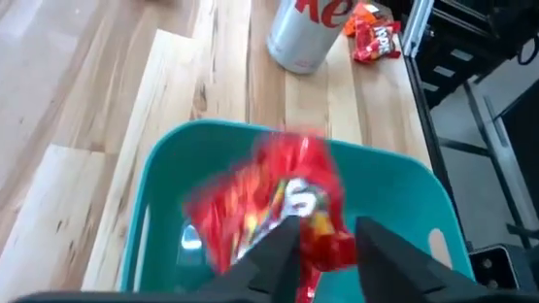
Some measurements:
The alignment correction needed for the red candy packet at [307, 189] in the tool frame is 0.8 centimetres to the left and 1.0 centimetres up.
The forward distance from the fingertips along the tool axis to the silver can is 22.3 centimetres.
To aim the arm at the silver can, jog it 0.3 centimetres to the left and 9.3 centimetres up.
Along where the gripper points, the separation between its tips and the red candy packet at [307, 189] is 1.5 centimetres.
